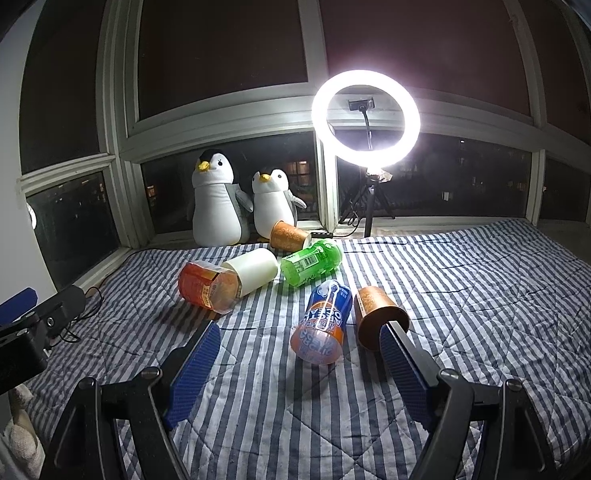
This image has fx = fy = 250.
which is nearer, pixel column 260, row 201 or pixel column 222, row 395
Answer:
Pixel column 222, row 395
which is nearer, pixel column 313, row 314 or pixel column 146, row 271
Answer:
Pixel column 313, row 314
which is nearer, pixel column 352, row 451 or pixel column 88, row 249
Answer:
Pixel column 352, row 451
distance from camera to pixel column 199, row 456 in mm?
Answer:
172 mm
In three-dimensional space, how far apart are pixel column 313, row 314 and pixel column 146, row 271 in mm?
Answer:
523 mm
